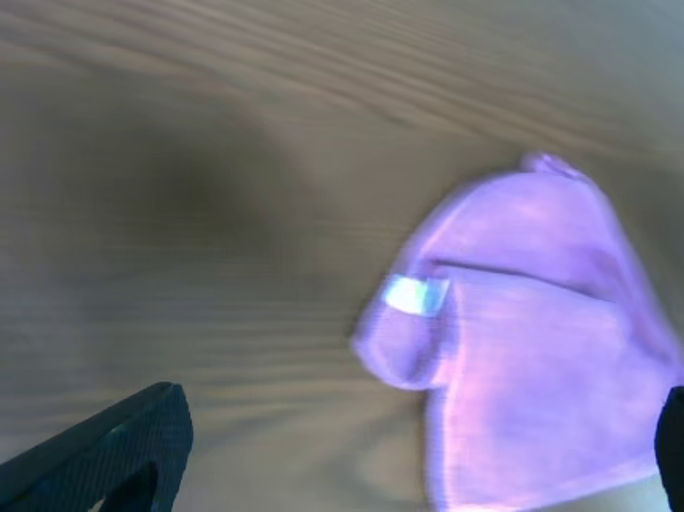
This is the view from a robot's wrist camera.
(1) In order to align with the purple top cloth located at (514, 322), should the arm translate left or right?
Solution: Right.
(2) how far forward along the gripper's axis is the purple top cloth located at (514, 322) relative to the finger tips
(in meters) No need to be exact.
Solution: 0.21 meters.
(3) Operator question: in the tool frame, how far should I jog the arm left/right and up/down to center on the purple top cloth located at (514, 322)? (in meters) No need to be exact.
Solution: 0.07 meters right, 0.14 meters down.
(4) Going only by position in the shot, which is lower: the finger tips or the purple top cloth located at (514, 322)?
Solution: The finger tips.
